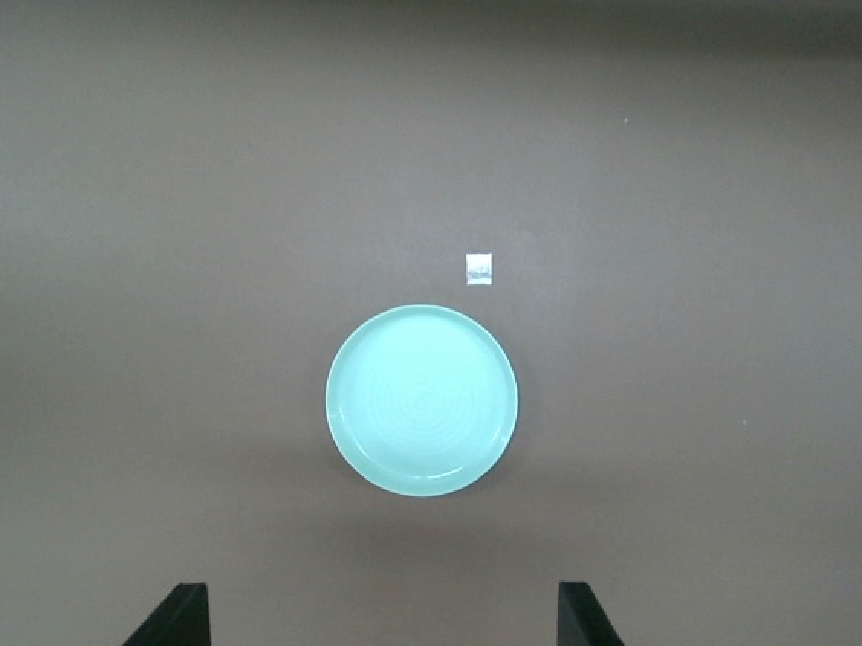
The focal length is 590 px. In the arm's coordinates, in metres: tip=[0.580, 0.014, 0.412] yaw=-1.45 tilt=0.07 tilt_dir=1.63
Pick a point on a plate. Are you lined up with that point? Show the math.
Plate: pixel (422, 396)
Going straight down, the gripper lands at: (442, 401)
Error right in the image ~ -0.019 m
Error up in the image ~ 0.005 m
Image right, in the arm's axes = (cos(yaw), sin(yaw)) = (cos(-1.45), sin(-1.45)) = (0.121, -0.993)
Image up, in the arm's axes = (-sin(yaw), cos(yaw)) = (0.993, 0.121)
Move = error right * image right + error up * image up = -0.019 * (0.121, -0.993) + 0.005 * (0.993, 0.121) = (0.003, 0.019) m
New position = tip + move = (0.580, 0.014) + (0.003, 0.019) = (0.583, 0.033) m
Length of the move = sqrt(0.003**2 + 0.019**2) = 0.019 m
Lined up (within 0.02 m)? 0.019 < 0.02, so yes
